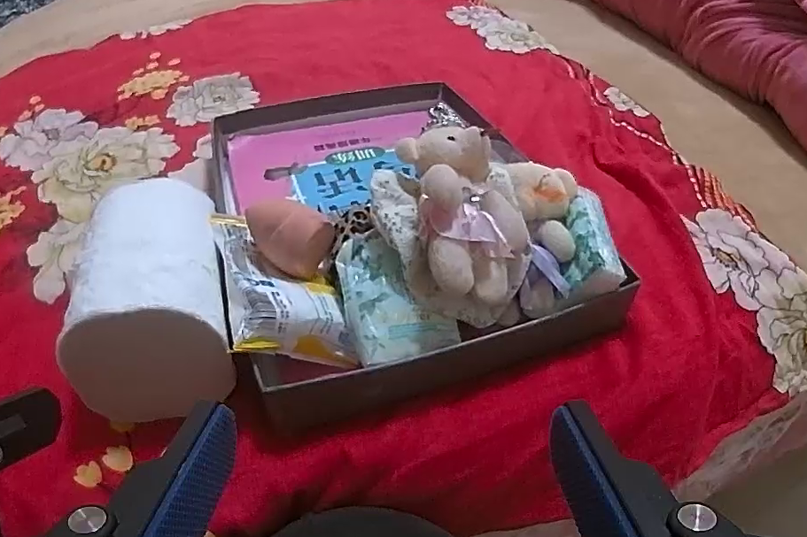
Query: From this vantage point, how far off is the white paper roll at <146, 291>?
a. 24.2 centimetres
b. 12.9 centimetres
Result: a. 24.2 centimetres
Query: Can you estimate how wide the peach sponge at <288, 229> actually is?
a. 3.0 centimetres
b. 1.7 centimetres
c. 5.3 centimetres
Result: c. 5.3 centimetres
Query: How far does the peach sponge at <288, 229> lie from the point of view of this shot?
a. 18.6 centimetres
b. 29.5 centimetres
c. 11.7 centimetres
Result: b. 29.5 centimetres
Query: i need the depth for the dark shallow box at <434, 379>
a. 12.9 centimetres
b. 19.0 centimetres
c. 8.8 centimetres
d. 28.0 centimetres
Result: d. 28.0 centimetres
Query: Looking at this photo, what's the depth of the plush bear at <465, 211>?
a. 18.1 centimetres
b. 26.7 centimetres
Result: b. 26.7 centimetres
